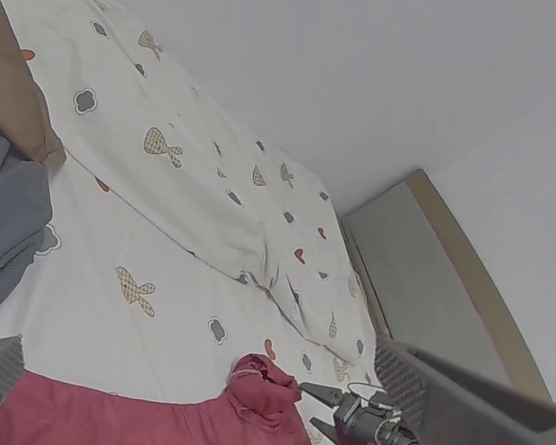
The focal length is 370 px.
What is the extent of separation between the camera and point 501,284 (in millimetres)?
1289

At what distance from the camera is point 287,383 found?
62.4 cm

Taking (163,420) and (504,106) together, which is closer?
(163,420)

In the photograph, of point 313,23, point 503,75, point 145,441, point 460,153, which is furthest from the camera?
point 460,153

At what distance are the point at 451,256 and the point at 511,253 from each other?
0.756ft

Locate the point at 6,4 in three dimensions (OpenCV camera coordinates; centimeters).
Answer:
(-45.4, -36.8, 45.8)

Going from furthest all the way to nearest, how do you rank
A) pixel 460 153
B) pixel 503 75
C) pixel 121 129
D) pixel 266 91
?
1. pixel 460 153
2. pixel 503 75
3. pixel 266 91
4. pixel 121 129

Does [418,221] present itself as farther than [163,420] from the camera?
Yes

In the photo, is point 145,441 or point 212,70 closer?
point 145,441

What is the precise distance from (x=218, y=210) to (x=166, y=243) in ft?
0.395

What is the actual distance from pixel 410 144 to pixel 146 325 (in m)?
1.228

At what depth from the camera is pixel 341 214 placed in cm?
168.2

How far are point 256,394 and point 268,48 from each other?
0.849 metres

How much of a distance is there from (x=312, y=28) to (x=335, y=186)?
27.01 inches

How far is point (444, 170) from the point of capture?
161.3 centimetres

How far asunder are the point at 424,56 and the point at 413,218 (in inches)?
24.71

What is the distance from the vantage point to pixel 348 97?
1172 millimetres

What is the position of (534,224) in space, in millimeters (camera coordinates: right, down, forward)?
(955, 34, 1300)

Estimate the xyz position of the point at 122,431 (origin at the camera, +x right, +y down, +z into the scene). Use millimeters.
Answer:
(-162, 242, 375)

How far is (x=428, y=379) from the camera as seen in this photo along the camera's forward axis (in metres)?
0.081

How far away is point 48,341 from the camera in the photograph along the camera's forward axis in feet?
1.169

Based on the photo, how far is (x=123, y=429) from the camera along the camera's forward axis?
378 millimetres

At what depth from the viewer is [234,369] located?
0.602 m
